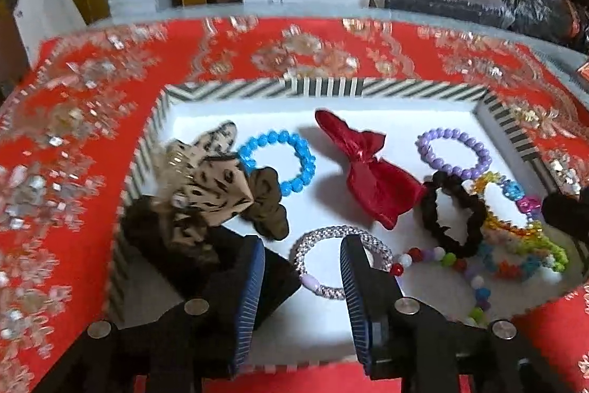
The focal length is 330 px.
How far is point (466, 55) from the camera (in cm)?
43.9
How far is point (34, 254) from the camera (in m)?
0.18
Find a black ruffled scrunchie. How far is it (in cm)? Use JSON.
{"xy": [449, 183], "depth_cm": 24.9}
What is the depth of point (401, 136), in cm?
29.2
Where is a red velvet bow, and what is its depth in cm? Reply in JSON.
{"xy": [384, 188], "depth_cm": 22.6}
